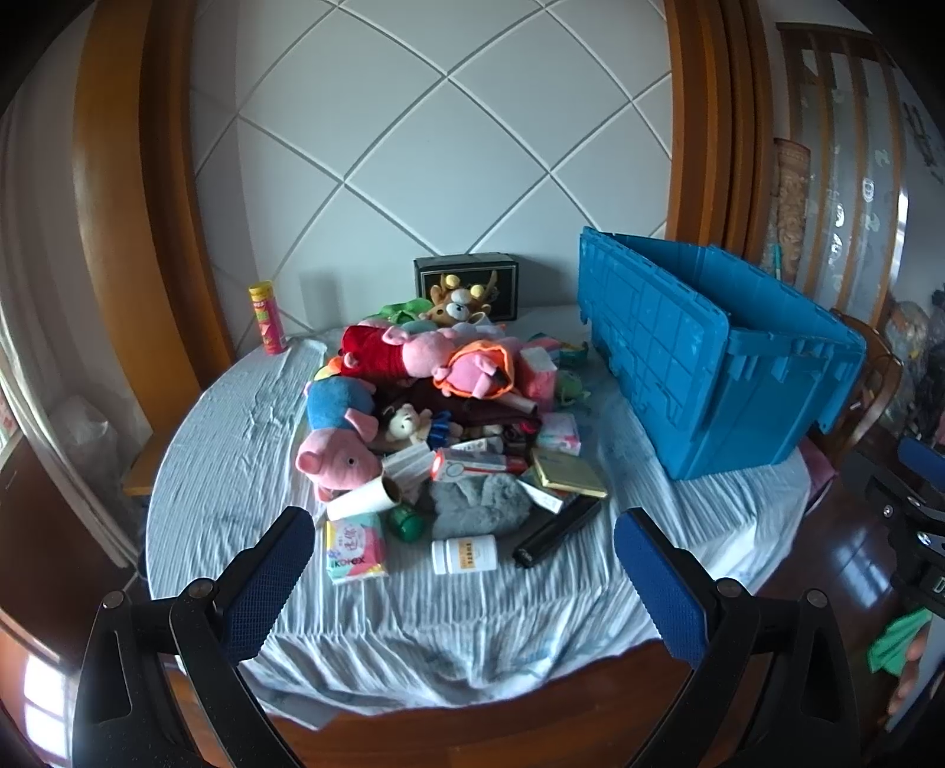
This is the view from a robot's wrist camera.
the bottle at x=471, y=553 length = 76 mm
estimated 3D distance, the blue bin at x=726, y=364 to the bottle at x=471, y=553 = 387 mm
